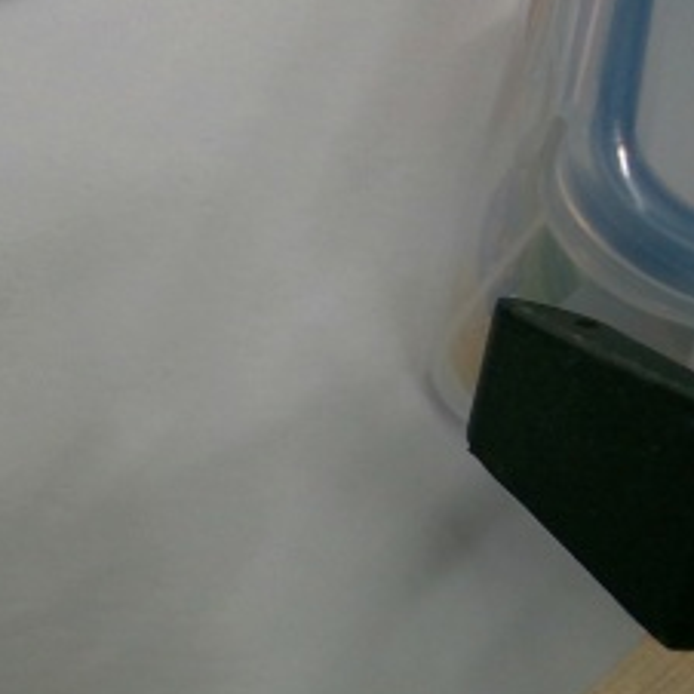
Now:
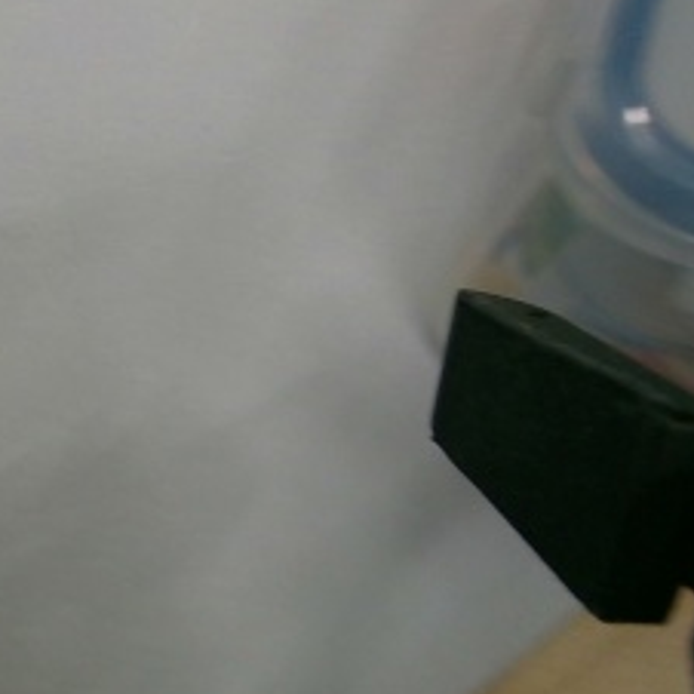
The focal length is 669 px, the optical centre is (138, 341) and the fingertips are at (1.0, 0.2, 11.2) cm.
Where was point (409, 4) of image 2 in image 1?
[383, 44]
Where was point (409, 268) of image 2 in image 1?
[404, 309]
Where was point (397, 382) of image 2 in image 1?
[398, 417]
